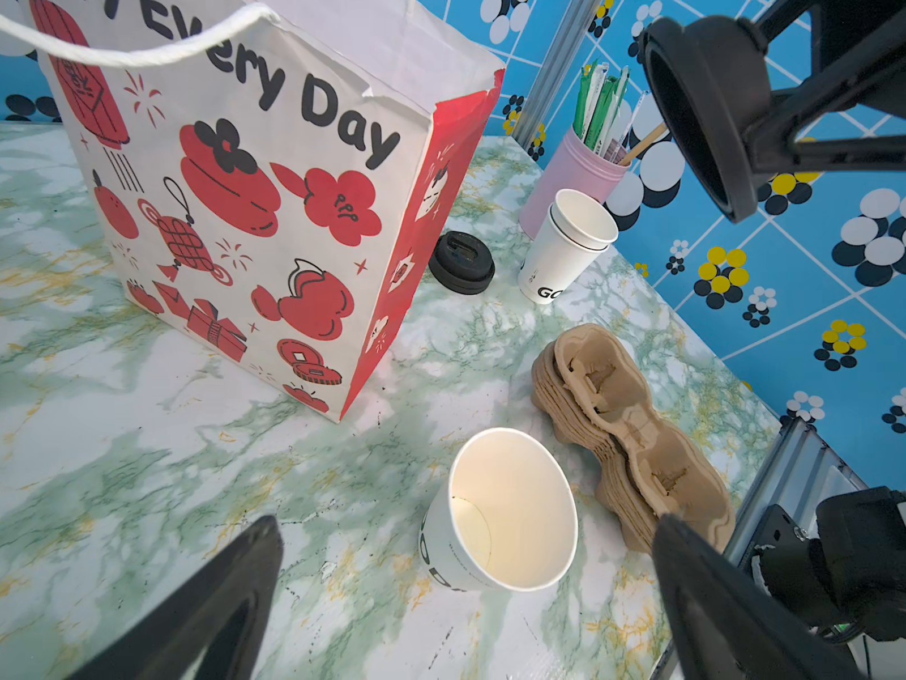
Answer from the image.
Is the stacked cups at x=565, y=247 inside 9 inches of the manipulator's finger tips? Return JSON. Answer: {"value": false}
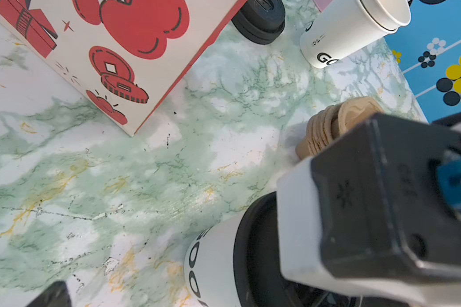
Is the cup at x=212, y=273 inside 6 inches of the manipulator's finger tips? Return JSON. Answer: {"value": true}
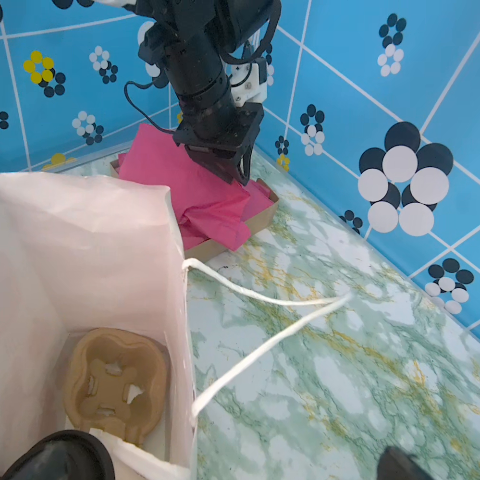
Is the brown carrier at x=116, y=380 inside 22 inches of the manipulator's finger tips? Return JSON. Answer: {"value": true}
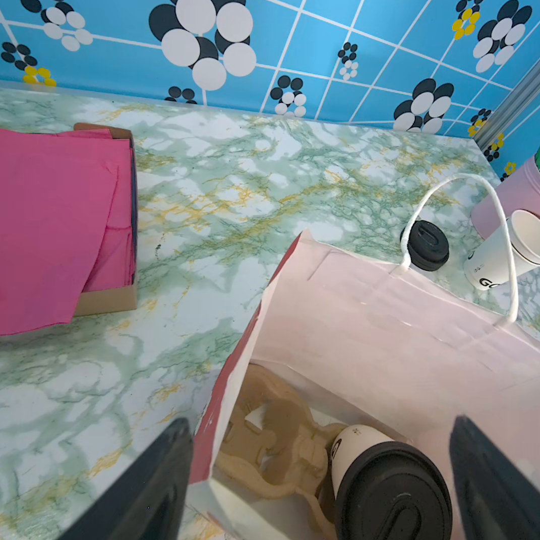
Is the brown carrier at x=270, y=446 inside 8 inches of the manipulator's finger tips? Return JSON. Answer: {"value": false}
